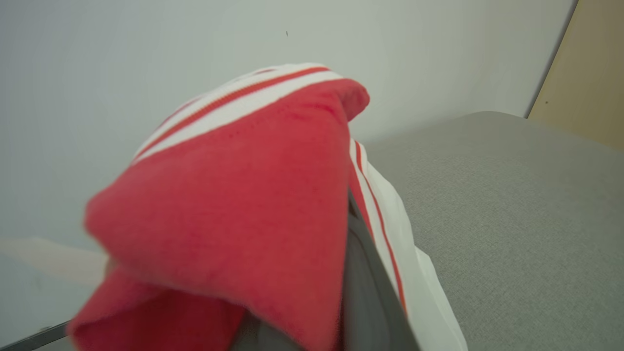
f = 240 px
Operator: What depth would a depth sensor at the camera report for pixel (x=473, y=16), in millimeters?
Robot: 526 mm.
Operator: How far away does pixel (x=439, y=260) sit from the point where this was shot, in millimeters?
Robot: 295 mm.
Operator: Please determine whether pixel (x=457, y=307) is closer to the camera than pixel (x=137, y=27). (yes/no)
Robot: Yes.
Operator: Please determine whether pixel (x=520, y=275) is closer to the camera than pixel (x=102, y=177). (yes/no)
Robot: Yes.
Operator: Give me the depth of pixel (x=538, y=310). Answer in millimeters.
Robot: 245 mm.
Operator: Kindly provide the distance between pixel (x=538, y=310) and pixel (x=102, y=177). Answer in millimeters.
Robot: 632 mm.
